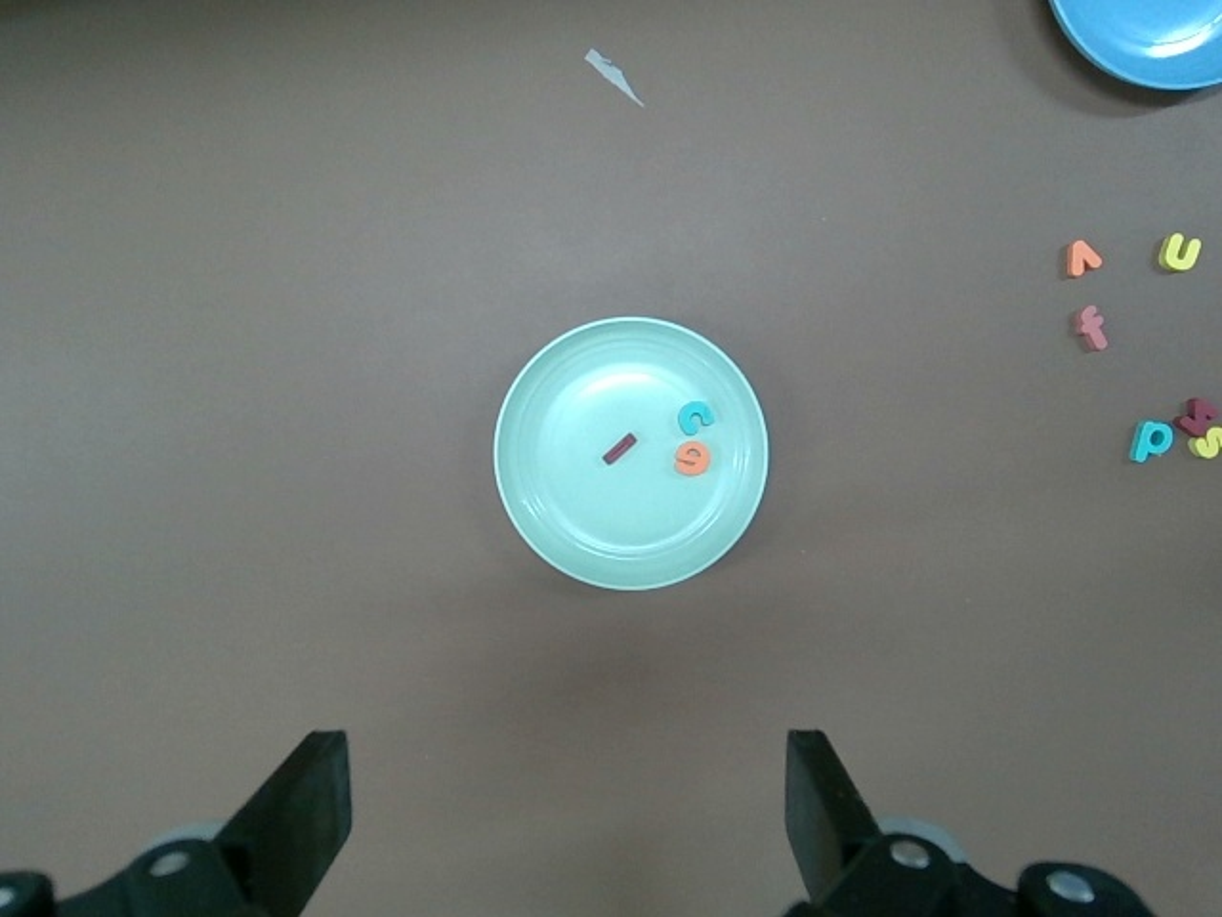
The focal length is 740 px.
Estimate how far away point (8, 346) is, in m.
0.548
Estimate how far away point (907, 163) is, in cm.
53.6
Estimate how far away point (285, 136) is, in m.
0.533
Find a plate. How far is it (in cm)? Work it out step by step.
Pixel: (604, 505)
Opposite edges: (495, 453), (766, 453)
Apparent size = 766 - 495 = 271 px
Real size ≈ 19.6 cm
Distance from the camera = focal length · real size / apparent size = 740 · 19.6 / 271 = 53.5 cm
